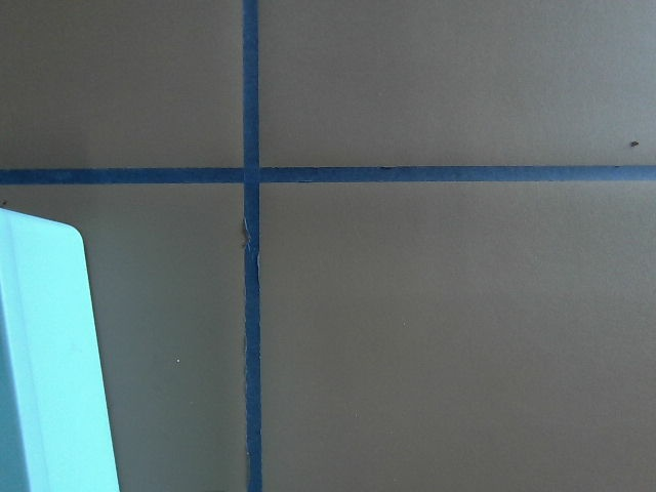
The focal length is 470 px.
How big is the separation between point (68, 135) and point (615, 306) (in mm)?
378

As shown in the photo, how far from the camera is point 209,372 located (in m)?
0.310

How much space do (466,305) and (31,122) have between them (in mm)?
306

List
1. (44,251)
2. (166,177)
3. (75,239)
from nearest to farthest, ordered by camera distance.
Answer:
(44,251)
(75,239)
(166,177)

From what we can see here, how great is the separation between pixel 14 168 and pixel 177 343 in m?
0.153

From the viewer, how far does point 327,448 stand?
314 millimetres

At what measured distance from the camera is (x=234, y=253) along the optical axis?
309mm

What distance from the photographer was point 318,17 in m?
0.308

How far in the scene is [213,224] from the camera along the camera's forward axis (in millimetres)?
308

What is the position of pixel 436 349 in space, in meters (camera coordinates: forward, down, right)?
(0.315, 0.070, 0.071)

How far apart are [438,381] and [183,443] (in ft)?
0.565

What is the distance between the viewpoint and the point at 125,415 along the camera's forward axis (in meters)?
0.308

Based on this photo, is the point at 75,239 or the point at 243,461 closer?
the point at 75,239

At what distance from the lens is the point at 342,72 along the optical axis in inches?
12.17

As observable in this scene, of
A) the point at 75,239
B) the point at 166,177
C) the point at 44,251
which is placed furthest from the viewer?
the point at 166,177

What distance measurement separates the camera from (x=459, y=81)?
312 millimetres

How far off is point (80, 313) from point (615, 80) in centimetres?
36.9

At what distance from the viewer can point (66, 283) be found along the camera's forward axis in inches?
10.17

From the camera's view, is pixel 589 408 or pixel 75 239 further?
pixel 589 408

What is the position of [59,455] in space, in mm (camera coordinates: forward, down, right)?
(227, 102, -129)

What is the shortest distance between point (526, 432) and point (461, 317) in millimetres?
90

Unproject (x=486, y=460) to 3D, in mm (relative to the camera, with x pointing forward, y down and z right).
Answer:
(318, 145, 106)
